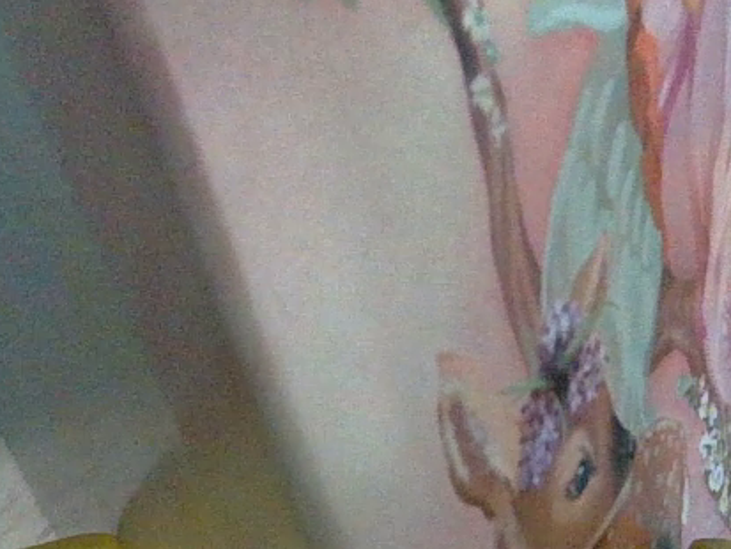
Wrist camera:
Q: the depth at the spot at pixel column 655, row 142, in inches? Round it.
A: 3 inches
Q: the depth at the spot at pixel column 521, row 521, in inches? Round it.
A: 3 inches
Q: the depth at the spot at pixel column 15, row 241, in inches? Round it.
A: 3 inches
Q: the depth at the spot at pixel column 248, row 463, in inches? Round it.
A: 2 inches
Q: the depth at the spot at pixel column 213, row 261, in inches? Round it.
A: 2 inches
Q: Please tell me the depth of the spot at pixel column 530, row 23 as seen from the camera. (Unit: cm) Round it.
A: 7 centimetres
